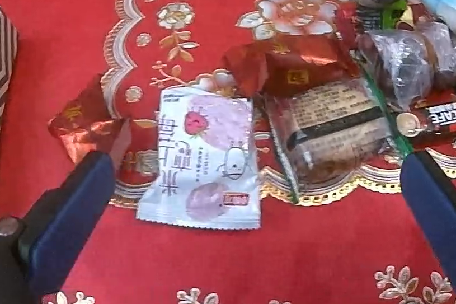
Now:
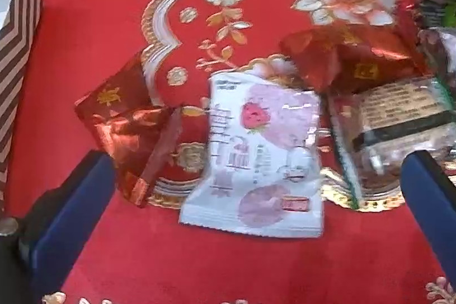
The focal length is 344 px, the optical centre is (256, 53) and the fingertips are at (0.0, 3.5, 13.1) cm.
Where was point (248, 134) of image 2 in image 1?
[190, 138]
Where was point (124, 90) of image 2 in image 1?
[85, 106]
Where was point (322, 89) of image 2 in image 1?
[255, 95]
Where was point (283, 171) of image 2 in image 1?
[221, 169]
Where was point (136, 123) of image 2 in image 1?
[93, 133]
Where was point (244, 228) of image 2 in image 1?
[191, 222]
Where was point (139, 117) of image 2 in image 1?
[96, 128]
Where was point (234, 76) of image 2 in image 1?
[180, 90]
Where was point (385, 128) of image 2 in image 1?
[314, 126]
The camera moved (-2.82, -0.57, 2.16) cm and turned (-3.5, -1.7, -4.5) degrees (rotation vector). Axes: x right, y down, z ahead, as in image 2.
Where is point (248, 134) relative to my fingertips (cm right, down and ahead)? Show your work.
Match in image 1: (190, 138)
Lens distortion: small
With the camera's turn undone = (190, 138) rotated by (3.5, 1.7, 4.5) degrees = (196, 111)
Shift in x = 196 − 248 = -52 px
Pixels from centre = 196 − 256 = -60 px
Depth = (focal length × move right − pixels from centre × move ahead) ÷ shift = (344 × (-2.82) − (-60) × 2.16) ÷ (-52) = (-970.08 − (-129.6)) ÷ (-52) = -840.48 ÷ (-52) = 16.2 cm
Right of the camera = (x − centre x) × depth ÷ focal length = (248 − 256) × 16.2 ÷ 344 = -0.4 cm
Down from the camera = (y − centre y) × depth ÷ focal length = (134 − 53) × 16.2 ÷ 344 = 3.8 cm
Offset = (right, down, depth) − fingertips = (-0.4, 3.8, 16.2) − (0.0, 3.5, 13.1) = (-0.4, 0.3, 3.1) cm
Between the fingers? no
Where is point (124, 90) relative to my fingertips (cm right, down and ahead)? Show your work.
Match in image 1: (85, 106)
Lens distortion: too large to triangulate
Depth ≈ 15.0 cm
Right of the camera ≈ -6.1 cm
Down from the camera ≈ 1.7 cm
Offset = (right, down, depth) − fingertips = (-6.1, 1.7, 15.0) − (0.0, 3.5, 13.1) = (-6.1, -1.8, 1.9) cm
Between the fingers? no
